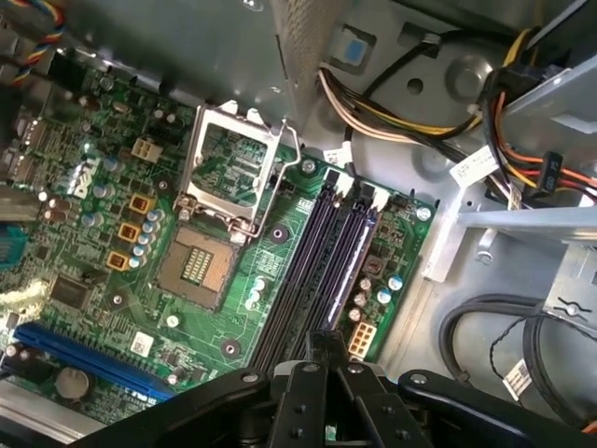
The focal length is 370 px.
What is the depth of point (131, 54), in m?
0.190
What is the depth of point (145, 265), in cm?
22.3
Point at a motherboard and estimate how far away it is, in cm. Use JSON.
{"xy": [191, 243], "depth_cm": 21.8}
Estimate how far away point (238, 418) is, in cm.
10.0
